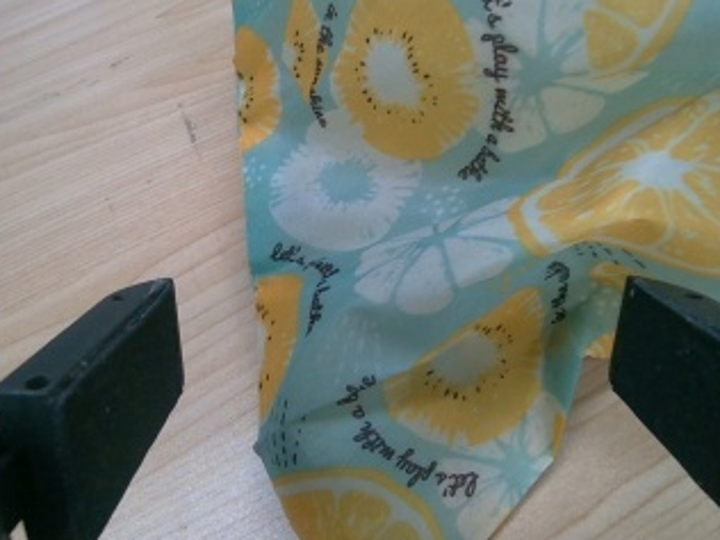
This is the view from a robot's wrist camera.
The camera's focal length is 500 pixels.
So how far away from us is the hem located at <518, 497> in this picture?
12.6 cm.
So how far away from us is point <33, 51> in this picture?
27.1 cm.
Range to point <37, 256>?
19.3 cm.
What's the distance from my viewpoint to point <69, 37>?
27.3 cm.
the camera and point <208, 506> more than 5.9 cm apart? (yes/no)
Yes.
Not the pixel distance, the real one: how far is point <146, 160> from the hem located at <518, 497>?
19.1 cm.
